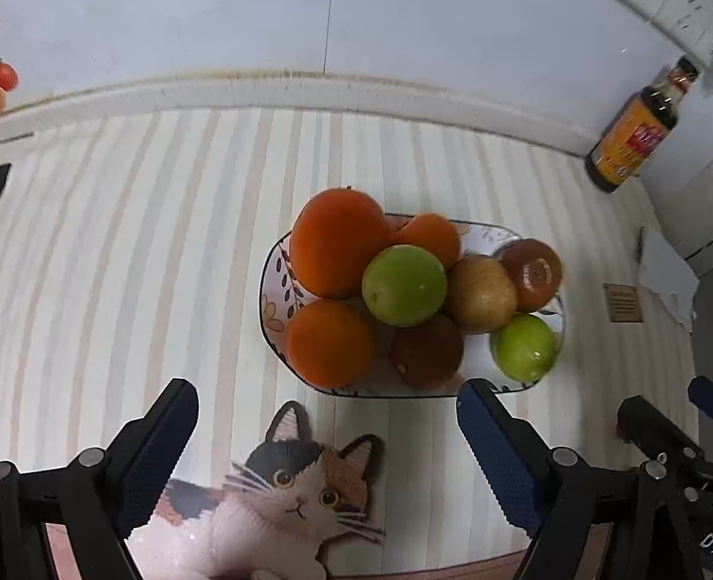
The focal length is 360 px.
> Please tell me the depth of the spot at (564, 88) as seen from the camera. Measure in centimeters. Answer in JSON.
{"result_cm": 34.4}
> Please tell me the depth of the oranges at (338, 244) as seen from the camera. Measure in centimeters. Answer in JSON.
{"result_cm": 24.2}
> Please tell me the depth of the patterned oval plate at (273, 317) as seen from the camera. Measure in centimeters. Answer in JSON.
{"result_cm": 26.9}
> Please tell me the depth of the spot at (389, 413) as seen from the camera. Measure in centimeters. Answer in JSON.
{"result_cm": 27.8}
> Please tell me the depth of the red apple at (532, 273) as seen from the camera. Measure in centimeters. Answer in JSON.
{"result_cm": 27.2}
